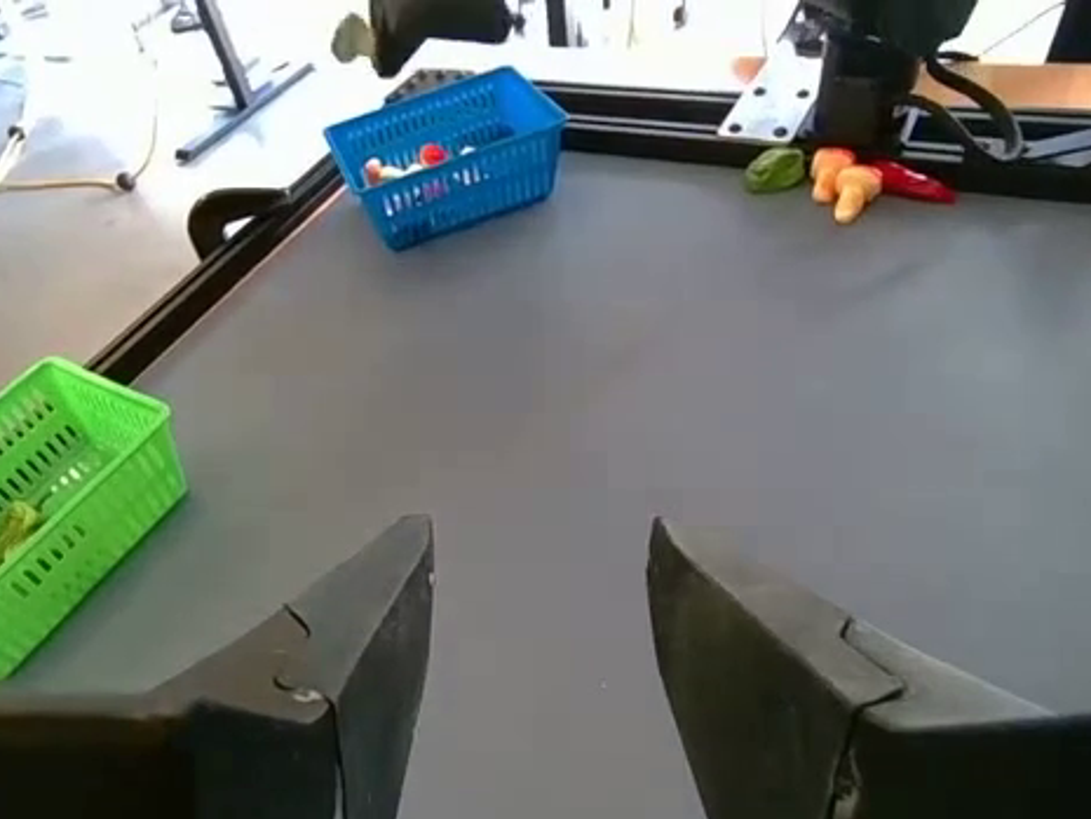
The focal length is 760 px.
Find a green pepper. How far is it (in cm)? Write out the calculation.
Pixel: (777, 167)
Edge pixels: (747, 170), (805, 170)
Span in the image = 805 - 747 = 58 px
Physical span ~ 3.8 cm
Distance = focal length * physical span / span in the image = 760 * 3.8 / 58 = 49.8 cm
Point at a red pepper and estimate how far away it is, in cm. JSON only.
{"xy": [904, 184], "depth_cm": 45.9}
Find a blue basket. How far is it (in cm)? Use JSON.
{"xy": [486, 113], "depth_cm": 59.1}
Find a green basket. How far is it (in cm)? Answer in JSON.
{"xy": [64, 447], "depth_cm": 44.2}
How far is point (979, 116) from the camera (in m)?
0.467
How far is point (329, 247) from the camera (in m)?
0.557
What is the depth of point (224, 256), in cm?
54.9
